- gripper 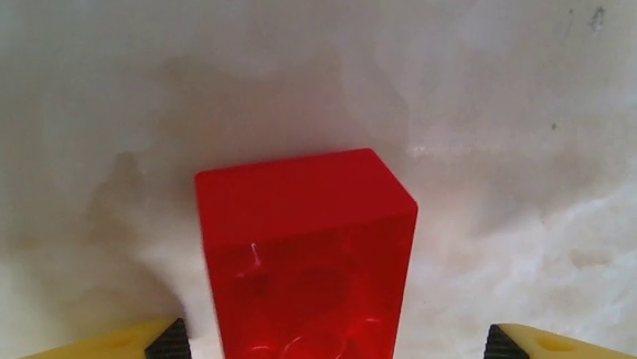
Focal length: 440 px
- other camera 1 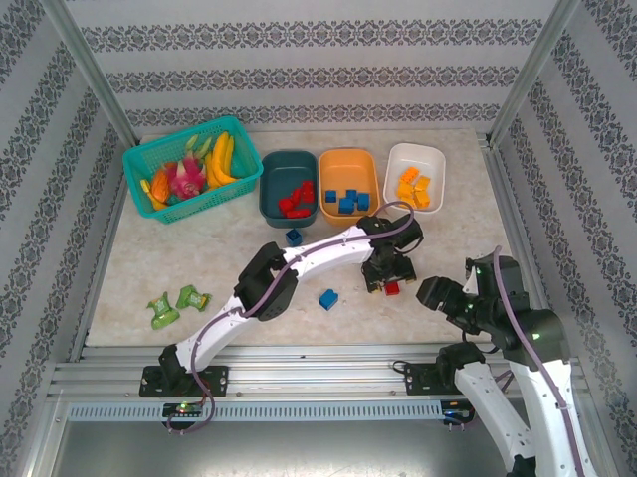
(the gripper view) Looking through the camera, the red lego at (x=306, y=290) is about 7 centimetres away.
